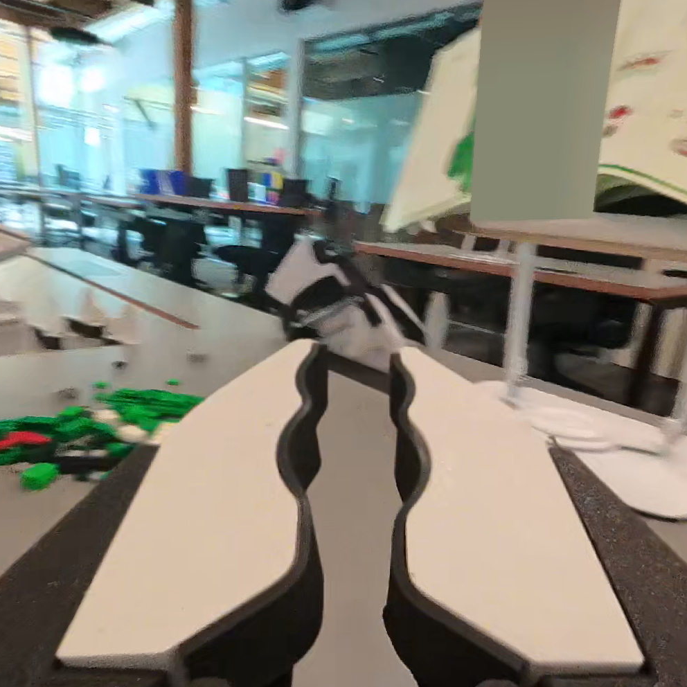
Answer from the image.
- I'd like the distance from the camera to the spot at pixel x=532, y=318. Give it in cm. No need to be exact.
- It's about 176 cm away.
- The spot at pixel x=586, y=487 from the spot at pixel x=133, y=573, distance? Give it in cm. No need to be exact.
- The distance is about 7 cm.
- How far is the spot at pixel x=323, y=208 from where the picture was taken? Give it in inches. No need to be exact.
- It's roughly 154 in from the lens.
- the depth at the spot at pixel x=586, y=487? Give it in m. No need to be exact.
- 0.08 m or so.
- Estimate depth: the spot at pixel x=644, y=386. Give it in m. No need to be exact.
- The camera is 1.86 m from the spot at pixel x=644, y=386.
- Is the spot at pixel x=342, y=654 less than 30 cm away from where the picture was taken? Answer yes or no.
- yes
